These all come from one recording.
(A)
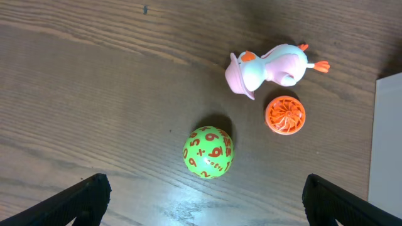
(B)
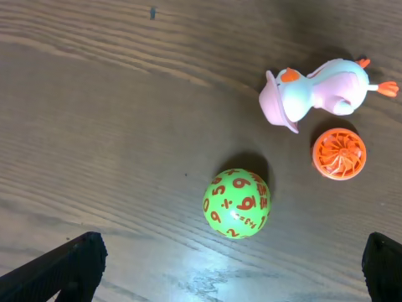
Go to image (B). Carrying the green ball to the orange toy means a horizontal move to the right in the frame.
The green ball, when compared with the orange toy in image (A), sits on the left.
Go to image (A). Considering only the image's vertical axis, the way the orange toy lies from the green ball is up.
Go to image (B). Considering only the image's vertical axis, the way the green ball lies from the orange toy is down.
